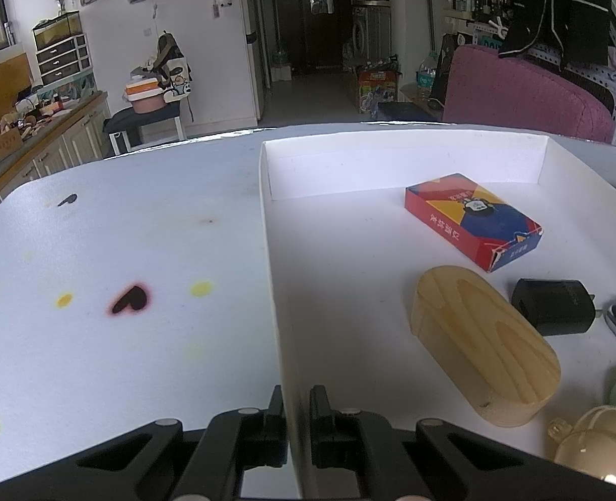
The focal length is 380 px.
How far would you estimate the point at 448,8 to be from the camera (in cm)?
168.7

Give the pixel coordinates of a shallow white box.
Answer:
(276,263)

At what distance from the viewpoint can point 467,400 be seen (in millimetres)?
154

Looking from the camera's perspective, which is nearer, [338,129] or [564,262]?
[564,262]

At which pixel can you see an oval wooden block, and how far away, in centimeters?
[485,349], 15.0 centimeters

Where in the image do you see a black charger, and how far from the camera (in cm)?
(553, 306), 17.0 cm

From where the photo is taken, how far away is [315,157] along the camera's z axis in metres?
0.285

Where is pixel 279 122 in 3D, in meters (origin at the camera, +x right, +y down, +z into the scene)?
(-0.206, -0.947, 2.664)

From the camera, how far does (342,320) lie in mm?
200

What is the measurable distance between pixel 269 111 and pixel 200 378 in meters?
2.980

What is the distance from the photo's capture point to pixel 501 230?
0.226m

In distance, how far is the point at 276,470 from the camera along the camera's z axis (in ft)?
0.437

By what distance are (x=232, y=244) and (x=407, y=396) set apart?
16.0 cm

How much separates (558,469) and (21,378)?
0.266m

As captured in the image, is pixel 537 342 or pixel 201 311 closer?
pixel 537 342

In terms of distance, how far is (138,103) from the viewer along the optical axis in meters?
1.747

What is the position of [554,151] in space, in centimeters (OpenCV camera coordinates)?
(22.2, -9.9, 28.2)

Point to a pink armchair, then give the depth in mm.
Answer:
(525, 99), 830 mm

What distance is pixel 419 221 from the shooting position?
26.9 cm

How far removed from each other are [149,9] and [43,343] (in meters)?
2.643

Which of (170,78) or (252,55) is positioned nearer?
(170,78)
